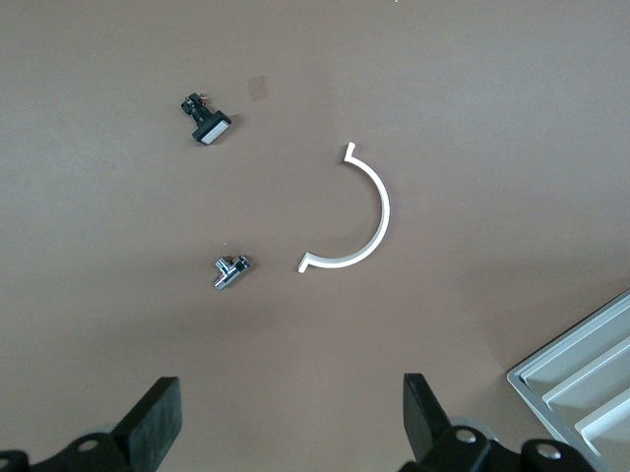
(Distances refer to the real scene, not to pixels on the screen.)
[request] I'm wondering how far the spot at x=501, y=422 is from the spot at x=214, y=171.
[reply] approx. 23.4 inches
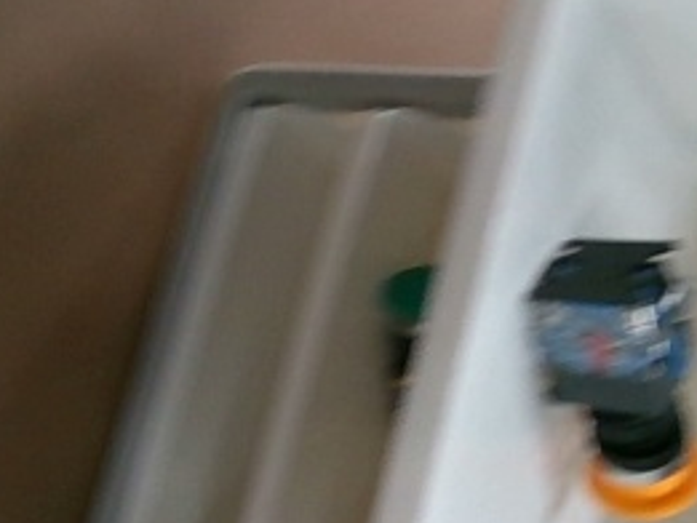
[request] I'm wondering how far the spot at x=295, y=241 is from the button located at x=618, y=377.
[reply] approx. 8.5 inches
